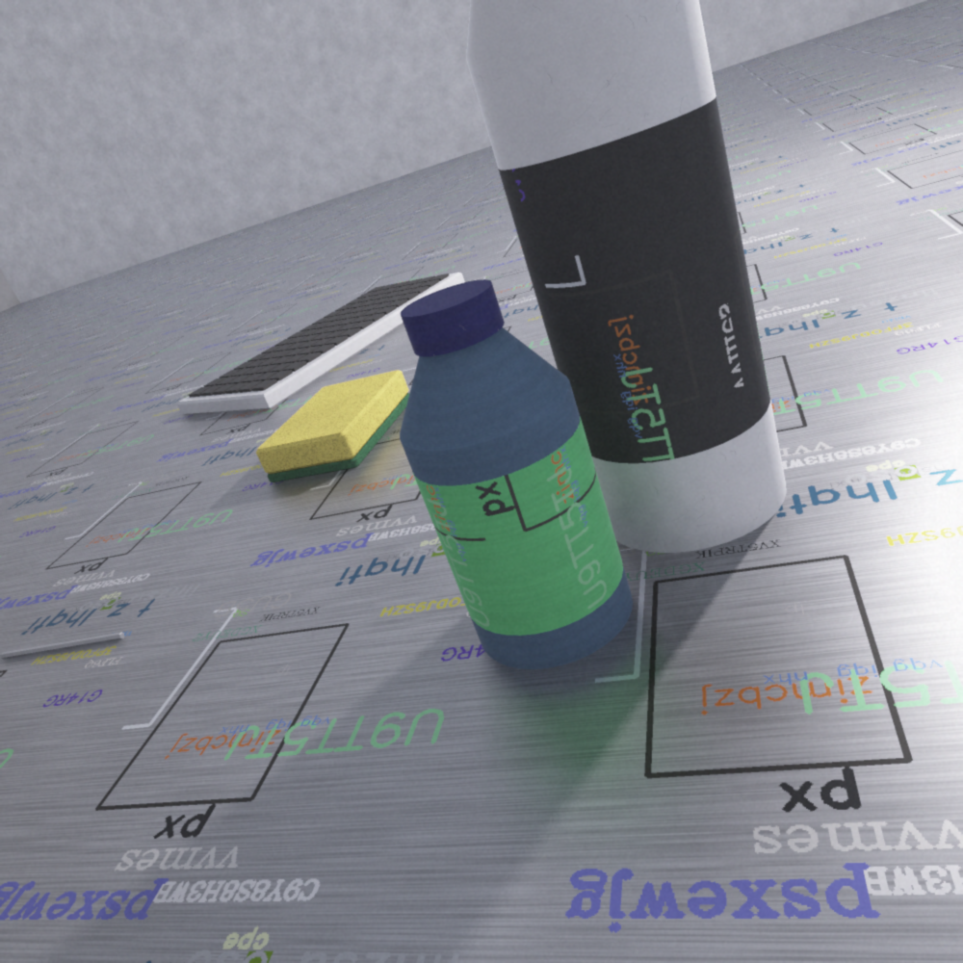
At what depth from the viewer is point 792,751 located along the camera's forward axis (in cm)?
21.6

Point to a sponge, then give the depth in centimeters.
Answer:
(335,428), 50.3 centimeters

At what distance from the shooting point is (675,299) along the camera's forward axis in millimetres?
268

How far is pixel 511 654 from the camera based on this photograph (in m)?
0.280

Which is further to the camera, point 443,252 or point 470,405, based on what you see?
point 443,252

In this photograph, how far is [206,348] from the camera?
104.7 centimetres

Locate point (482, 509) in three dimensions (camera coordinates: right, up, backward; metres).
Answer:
(0.000, -0.009, -0.251)

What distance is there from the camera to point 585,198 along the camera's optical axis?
0.842 feet

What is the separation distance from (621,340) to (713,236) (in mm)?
44

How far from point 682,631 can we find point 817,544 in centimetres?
6.2

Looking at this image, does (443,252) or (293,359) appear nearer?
(293,359)

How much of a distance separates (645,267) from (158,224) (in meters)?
3.358

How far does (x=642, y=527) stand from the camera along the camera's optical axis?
12.38 inches

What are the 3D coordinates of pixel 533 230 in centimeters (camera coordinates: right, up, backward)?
(1.7, 8.5, -27.6)

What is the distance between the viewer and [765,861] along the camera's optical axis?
19.1 centimetres

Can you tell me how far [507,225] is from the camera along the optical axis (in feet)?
3.772

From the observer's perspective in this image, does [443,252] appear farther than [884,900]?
Yes

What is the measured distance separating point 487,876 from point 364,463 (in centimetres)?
32.1
